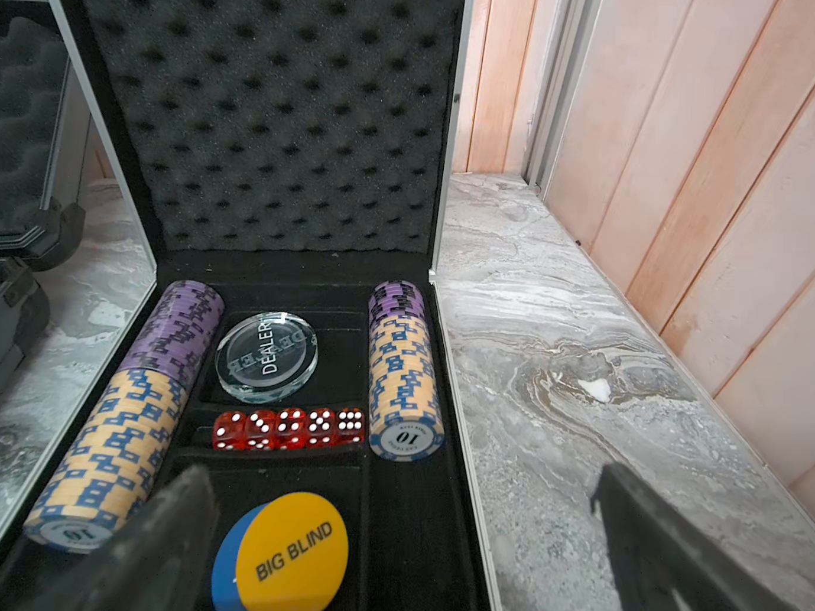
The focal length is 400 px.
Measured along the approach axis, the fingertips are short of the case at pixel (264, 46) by 7 in.
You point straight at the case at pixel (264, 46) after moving 3 in to the left and 4 in up.
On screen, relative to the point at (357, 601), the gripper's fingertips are higher.
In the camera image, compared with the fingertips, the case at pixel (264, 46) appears higher.
